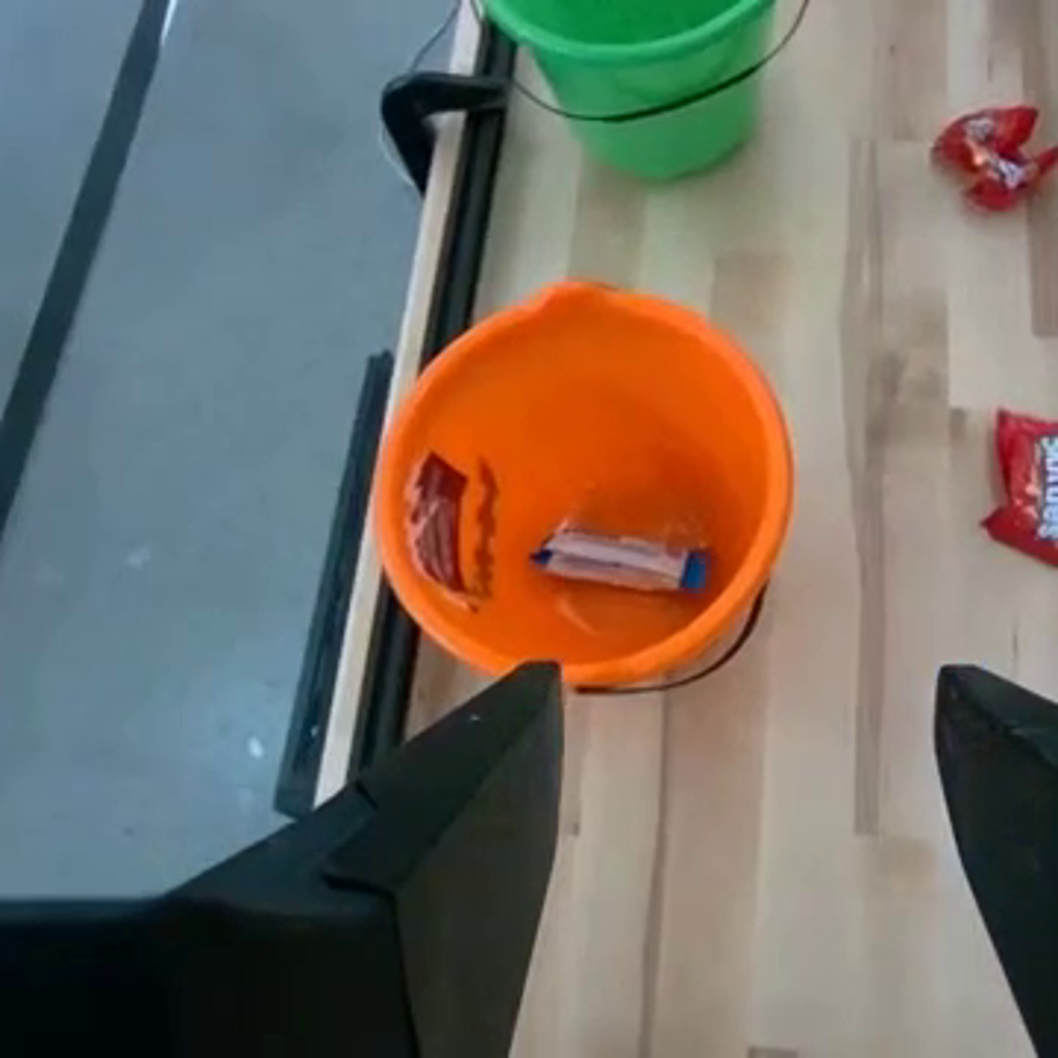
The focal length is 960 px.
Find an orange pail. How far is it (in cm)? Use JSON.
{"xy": [586, 483], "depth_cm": 49.7}
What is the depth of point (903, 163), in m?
0.56
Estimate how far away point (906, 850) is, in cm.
44.8
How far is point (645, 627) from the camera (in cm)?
48.2
